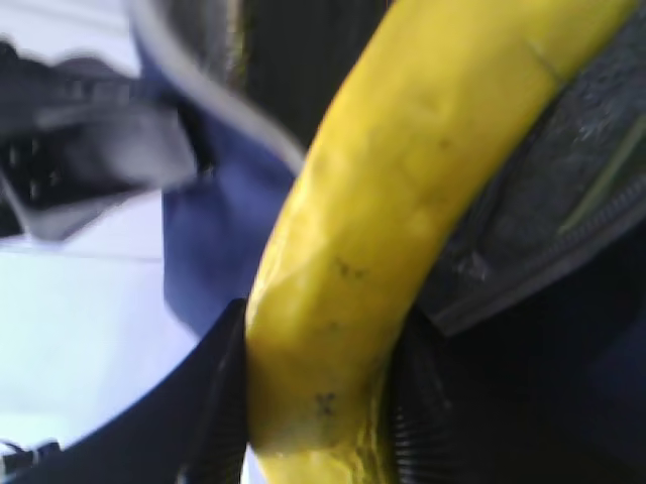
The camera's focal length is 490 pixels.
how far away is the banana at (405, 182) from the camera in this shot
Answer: About 83 mm.
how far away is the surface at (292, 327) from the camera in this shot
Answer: About 88 mm.
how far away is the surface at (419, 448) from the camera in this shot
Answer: About 83 mm.
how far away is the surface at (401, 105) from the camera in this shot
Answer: About 80 mm.
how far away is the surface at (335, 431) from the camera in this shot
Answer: About 95 mm.
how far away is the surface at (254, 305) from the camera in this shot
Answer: About 93 mm.
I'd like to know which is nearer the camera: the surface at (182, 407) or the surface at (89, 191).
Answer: The surface at (182, 407).
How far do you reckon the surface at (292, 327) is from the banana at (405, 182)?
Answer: About 32 mm.
